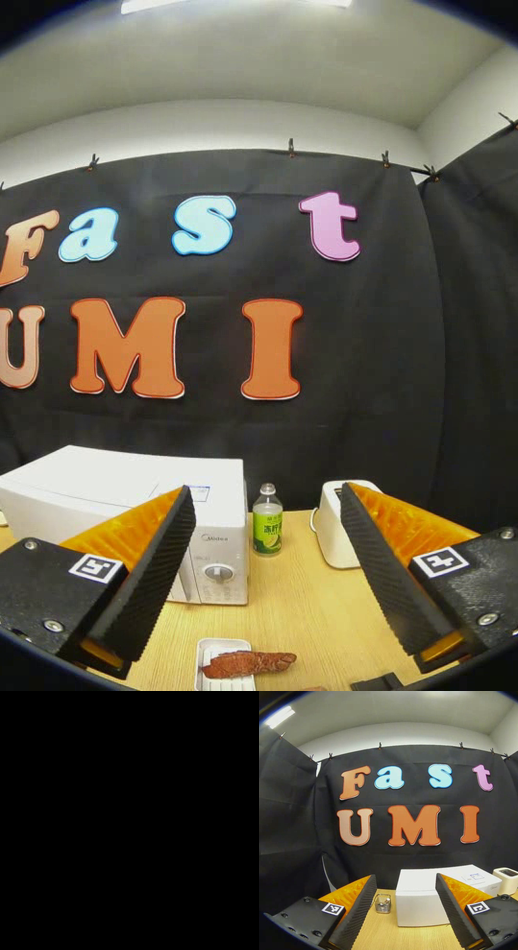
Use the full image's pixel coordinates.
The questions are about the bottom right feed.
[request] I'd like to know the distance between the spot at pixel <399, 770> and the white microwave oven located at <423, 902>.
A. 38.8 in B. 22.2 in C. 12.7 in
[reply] A
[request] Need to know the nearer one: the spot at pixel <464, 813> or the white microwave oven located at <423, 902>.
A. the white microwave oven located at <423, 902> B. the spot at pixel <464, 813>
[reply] A
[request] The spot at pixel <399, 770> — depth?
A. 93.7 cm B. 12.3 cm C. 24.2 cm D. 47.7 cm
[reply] A
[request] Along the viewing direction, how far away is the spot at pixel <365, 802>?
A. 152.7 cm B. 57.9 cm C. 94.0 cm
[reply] C
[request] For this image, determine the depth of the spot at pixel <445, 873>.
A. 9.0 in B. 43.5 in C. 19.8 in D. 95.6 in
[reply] C
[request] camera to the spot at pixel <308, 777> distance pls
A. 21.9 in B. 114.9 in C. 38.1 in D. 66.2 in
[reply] C
